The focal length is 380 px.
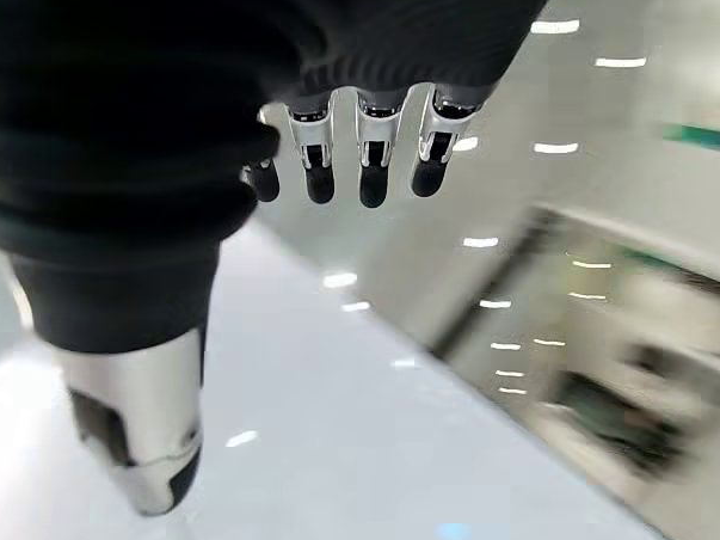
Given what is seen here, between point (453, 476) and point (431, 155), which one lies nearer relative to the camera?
point (431, 155)

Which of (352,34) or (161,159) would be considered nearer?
(161,159)

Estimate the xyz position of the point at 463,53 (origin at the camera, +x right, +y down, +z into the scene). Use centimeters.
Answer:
(2.1, -4.5, 8.3)

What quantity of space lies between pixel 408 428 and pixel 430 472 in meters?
0.084

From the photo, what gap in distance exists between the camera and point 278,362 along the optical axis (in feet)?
2.706

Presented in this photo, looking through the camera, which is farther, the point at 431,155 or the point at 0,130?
the point at 431,155

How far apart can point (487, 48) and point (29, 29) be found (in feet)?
0.255

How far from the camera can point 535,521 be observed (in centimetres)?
58.9

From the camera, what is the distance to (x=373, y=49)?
77 mm

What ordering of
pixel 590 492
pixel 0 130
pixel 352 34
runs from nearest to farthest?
pixel 0 130
pixel 352 34
pixel 590 492

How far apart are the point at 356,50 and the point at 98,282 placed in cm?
6.2

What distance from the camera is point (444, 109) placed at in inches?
5.78

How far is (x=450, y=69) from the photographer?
8.6 centimetres

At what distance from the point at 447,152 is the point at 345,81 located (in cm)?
10.0

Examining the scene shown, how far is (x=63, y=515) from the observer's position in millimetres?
591

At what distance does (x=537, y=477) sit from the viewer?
0.623 metres

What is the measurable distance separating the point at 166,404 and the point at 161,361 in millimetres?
13

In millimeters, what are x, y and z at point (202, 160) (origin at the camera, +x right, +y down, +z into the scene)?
(-20, -14, 48)

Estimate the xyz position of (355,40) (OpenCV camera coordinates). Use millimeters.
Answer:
(-1, -43, 73)

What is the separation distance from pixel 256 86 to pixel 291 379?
80.0cm

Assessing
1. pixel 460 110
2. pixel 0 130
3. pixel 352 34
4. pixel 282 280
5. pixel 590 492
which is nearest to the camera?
pixel 0 130

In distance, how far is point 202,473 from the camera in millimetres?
667

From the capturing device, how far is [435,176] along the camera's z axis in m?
0.204
